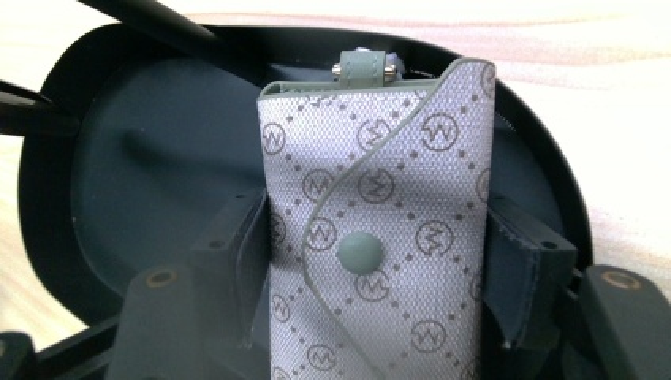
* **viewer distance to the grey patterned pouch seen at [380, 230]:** 7.7 centimetres
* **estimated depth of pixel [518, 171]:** 11.4 centimetres
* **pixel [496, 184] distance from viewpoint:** 11.7 centimetres
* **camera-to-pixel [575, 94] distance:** 11.2 centimetres
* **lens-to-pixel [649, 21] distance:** 10.5 centimetres
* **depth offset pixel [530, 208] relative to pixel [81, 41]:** -8.0 centimetres
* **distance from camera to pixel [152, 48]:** 19.9 centimetres
